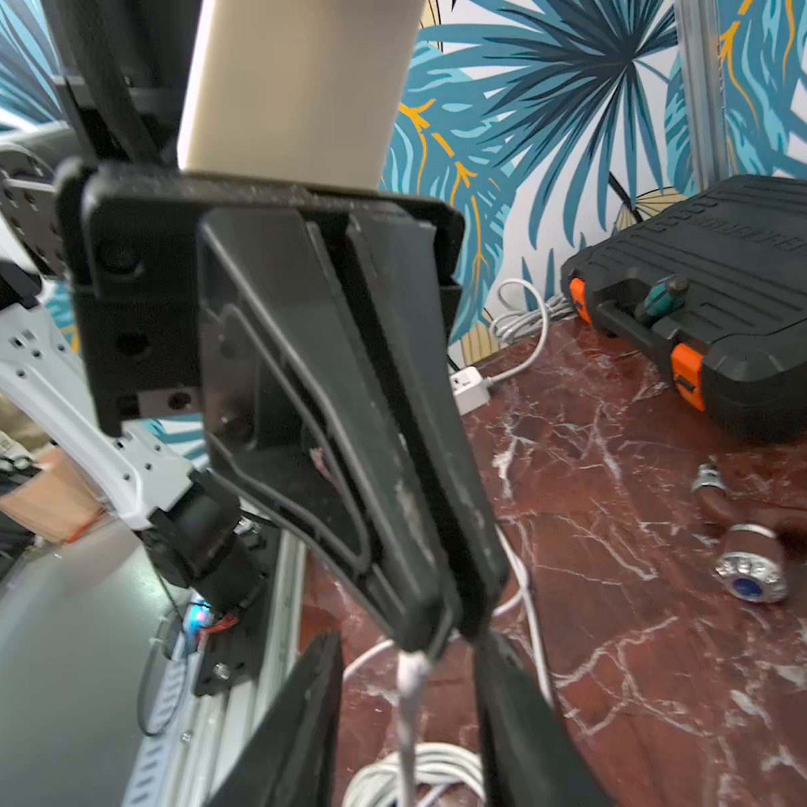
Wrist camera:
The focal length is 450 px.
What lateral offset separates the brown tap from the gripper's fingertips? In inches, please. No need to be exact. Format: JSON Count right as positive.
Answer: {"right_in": 9}
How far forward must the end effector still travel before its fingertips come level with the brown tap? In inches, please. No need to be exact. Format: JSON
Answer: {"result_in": 7}
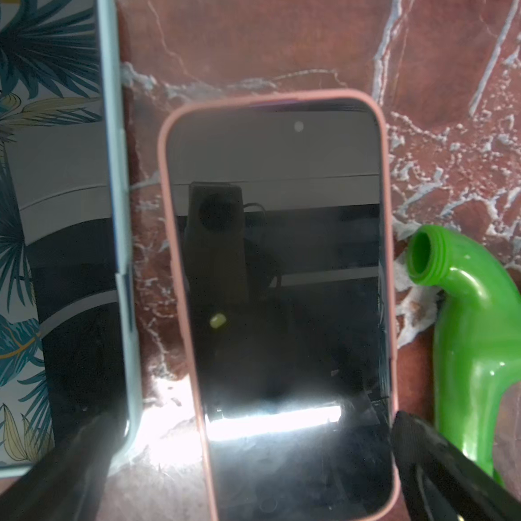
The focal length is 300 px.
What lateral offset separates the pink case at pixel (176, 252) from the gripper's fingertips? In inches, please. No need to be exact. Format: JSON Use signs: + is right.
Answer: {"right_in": -1}
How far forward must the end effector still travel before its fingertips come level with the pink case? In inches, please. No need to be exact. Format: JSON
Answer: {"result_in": 1}
